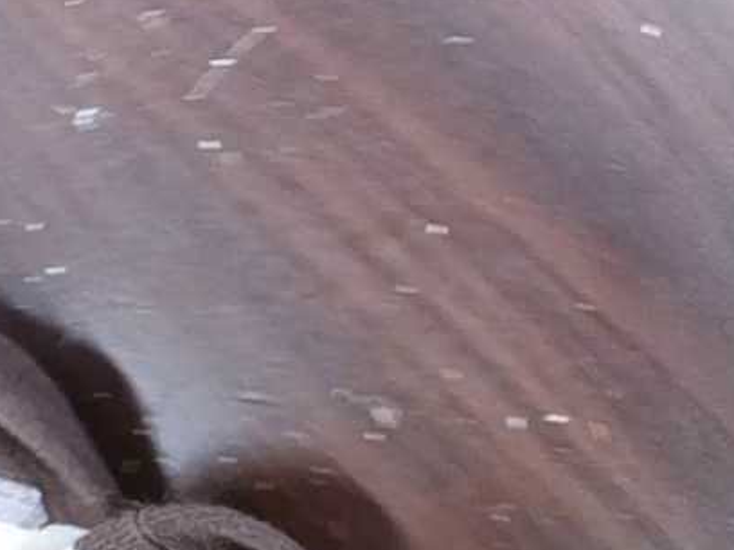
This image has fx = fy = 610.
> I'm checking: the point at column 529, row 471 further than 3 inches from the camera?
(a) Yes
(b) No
a
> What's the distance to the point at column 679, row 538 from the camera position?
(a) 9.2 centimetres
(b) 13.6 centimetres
a
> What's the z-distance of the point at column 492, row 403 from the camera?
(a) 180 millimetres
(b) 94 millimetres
b
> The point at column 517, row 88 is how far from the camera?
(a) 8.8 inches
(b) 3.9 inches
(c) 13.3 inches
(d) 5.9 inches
b
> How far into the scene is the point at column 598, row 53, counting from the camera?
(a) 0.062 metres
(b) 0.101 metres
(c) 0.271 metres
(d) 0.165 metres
b
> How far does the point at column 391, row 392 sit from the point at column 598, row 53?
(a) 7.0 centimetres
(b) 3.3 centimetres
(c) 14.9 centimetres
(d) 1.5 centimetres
a
